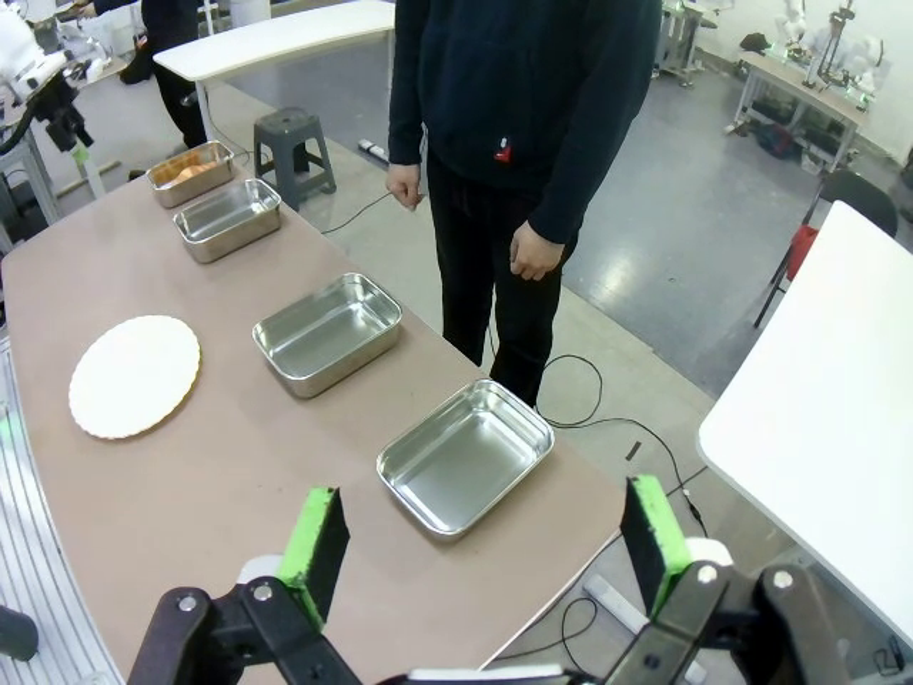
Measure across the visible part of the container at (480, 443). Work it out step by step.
Actual span ≈ 18.5 cm
Edge pixels: (406, 508), (521, 401)
Span in pixels = √((521 - 406)² + (508 - 401)²) = 157 px
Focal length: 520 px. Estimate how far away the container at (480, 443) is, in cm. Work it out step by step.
Depth = focal length × actual span / span in pixels = 520 × 18.5 / 157 = 61.3 cm
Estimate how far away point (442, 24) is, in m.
0.735
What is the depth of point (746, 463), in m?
0.627
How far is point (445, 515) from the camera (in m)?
0.563
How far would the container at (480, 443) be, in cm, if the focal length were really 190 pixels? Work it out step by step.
Depth = focal length × actual span / span in pixels = 190 × 18.5 / 157 = 22.4 cm
